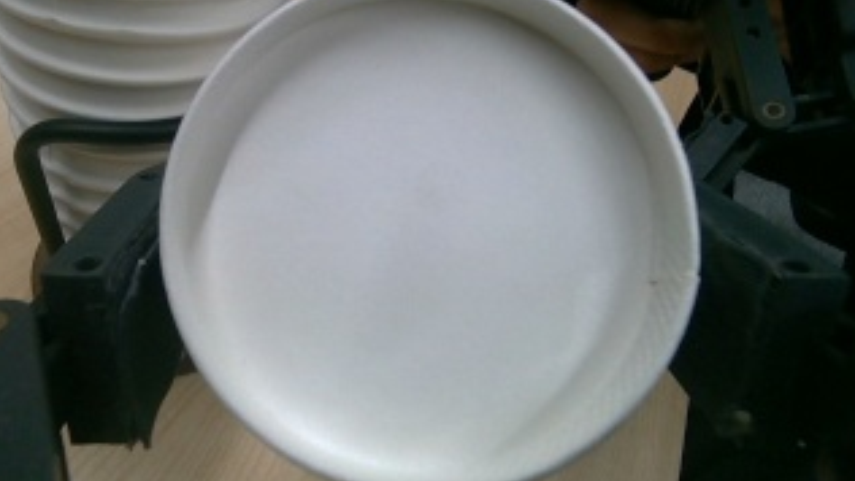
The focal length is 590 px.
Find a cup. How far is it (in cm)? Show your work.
Position in the image: (434, 231)
Edges: (160, 225), (696, 225)
Apparent size = 696 − 160 = 536 px
Physical size ≈ 6.5 cm
Distance from the camera = focal length × physical size ÷ apparent size = 590 × 6.5 ÷ 536 = 7.2 cm
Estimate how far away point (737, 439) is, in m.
0.071
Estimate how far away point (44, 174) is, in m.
0.170
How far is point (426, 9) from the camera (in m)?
0.077
